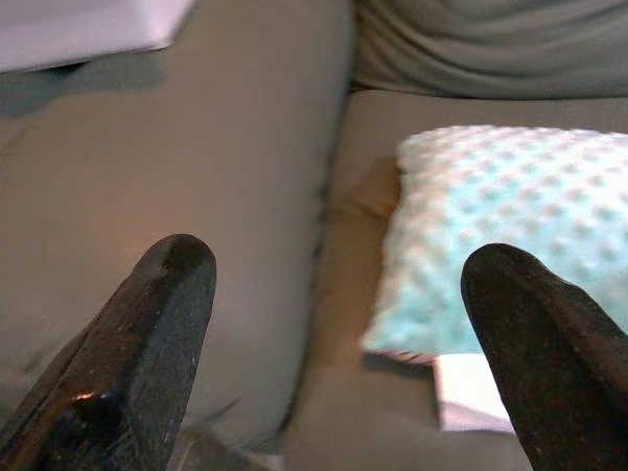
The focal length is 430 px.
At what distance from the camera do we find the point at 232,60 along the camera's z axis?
39.8 centimetres

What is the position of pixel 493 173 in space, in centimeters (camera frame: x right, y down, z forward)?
(13.9, -4.8, 33.0)

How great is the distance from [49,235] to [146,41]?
201mm

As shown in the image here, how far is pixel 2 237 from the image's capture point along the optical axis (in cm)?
29.0

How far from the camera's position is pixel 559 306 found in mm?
72

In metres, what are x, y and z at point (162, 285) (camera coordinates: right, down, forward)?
(-0.027, 0.009, 0.076)

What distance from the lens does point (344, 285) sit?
377 millimetres

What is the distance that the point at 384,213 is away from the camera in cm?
45.3

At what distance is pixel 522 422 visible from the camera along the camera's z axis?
80 mm

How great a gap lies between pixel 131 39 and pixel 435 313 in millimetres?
348

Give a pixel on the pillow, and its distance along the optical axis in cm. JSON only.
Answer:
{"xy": [517, 219], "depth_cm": 30.1}

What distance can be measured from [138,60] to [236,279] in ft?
0.788

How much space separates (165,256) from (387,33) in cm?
61.3

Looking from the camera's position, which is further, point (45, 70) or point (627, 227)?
point (45, 70)

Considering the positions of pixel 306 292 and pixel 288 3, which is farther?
pixel 288 3

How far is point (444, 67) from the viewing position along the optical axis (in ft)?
1.920

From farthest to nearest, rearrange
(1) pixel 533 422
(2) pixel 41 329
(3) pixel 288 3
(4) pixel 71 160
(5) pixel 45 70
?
(3) pixel 288 3, (5) pixel 45 70, (4) pixel 71 160, (2) pixel 41 329, (1) pixel 533 422

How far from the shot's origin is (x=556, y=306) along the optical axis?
7.2cm
